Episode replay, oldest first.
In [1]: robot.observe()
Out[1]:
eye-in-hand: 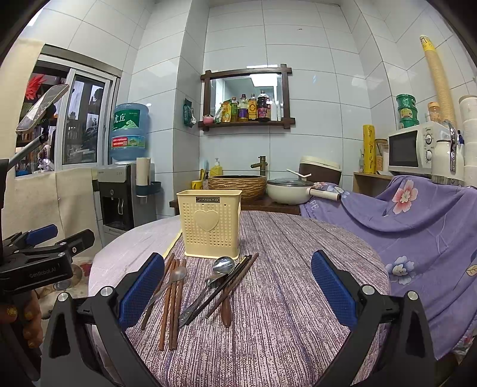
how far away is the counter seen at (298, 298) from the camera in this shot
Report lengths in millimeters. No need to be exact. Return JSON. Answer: {"value_mm": 262}
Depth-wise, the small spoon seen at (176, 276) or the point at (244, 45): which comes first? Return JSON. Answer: {"value": "small spoon seen at (176, 276)"}
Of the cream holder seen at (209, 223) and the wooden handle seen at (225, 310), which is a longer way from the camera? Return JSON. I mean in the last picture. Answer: {"value": "cream holder"}
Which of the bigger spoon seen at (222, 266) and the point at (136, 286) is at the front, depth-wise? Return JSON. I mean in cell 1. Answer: {"value": "point at (136, 286)"}
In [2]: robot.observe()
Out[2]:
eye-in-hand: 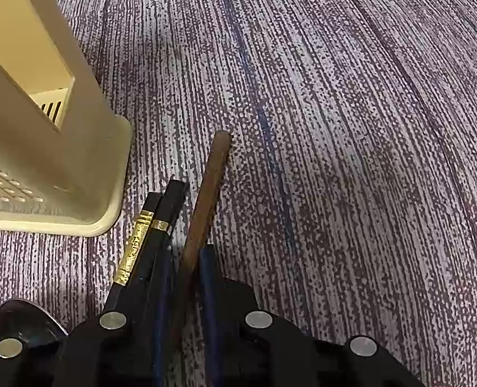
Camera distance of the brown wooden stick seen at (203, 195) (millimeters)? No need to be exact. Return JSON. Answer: {"value_mm": 139}
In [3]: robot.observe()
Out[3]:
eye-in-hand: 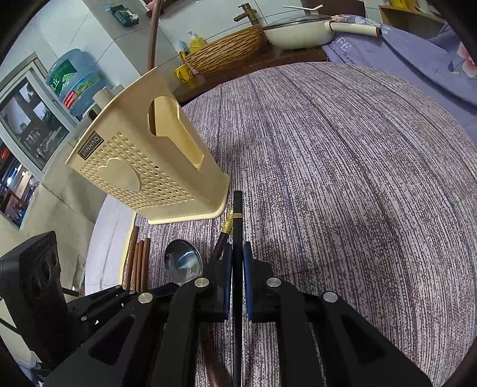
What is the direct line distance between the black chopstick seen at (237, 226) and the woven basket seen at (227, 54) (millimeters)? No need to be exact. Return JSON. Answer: {"value_mm": 699}
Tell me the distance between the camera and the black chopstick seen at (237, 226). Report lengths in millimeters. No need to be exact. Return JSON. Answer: {"value_mm": 131}
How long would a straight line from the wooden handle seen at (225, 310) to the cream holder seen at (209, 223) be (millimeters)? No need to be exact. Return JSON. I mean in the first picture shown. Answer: {"value_mm": 201}
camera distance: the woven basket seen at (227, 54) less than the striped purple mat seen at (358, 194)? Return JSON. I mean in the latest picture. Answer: {"value": false}
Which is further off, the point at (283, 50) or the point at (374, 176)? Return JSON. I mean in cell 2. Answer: {"value": "point at (283, 50)"}
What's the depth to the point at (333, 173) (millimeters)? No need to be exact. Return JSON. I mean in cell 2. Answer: {"value_mm": 140}
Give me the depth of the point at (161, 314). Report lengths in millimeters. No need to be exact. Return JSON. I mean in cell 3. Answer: {"value_mm": 64}
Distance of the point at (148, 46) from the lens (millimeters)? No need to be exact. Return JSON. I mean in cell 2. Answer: {"value_mm": 182}
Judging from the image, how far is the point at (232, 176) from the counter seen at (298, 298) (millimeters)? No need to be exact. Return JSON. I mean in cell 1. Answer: {"value_mm": 1115}
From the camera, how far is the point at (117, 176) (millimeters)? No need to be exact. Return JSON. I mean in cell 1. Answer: {"value_mm": 911}
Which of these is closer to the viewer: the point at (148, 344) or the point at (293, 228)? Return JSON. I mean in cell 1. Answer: {"value": "point at (148, 344)"}
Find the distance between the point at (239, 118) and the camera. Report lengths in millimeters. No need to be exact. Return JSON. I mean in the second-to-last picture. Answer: {"value_mm": 155}
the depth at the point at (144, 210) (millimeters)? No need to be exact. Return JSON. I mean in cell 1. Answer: {"value_mm": 1085}
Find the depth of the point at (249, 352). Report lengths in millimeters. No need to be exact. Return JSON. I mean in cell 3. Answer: {"value_mm": 107}
